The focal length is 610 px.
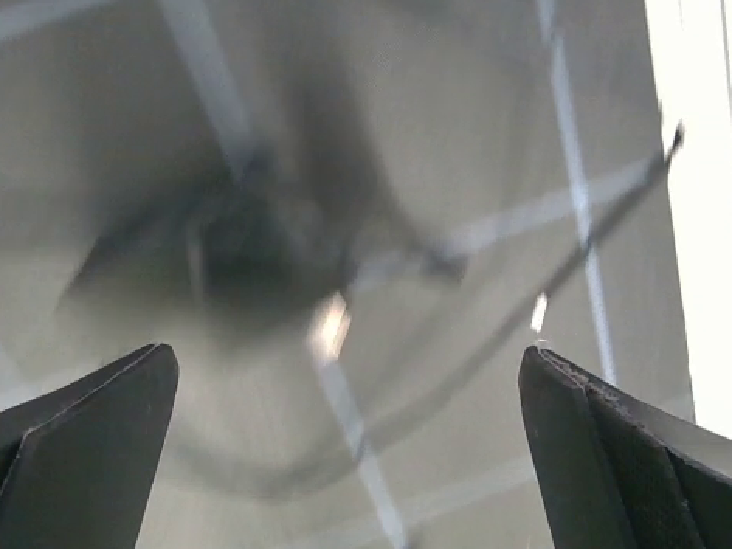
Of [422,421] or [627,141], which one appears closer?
[627,141]

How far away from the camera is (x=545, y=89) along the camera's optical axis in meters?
0.199

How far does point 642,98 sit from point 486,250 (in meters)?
0.073

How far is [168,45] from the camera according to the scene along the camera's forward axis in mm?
173

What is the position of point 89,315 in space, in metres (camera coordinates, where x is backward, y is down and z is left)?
(-0.197, 0.014, 0.091)

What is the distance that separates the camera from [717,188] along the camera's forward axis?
0.740 ft

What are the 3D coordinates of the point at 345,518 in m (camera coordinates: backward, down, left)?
(-0.248, 0.101, 0.009)

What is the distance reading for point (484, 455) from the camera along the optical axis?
0.250 meters

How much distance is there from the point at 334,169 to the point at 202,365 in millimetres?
82

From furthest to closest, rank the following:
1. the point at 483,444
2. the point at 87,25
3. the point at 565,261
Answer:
the point at 483,444 → the point at 565,261 → the point at 87,25

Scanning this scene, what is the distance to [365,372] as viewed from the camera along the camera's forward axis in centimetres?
22.4

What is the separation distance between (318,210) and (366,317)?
4.3 centimetres

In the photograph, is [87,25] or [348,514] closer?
[87,25]

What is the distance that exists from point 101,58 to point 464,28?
0.354ft

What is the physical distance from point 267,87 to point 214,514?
0.162 metres

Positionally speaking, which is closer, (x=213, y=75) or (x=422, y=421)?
(x=213, y=75)

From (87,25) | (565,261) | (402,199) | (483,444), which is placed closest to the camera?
(87,25)

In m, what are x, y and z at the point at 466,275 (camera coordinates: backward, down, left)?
(-0.217, 0.000, -0.035)

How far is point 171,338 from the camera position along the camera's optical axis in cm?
20.5

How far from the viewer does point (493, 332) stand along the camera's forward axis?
22.9 centimetres

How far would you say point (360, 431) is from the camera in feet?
0.767

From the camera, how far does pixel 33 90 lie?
0.173 meters

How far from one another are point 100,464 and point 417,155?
0.135 metres
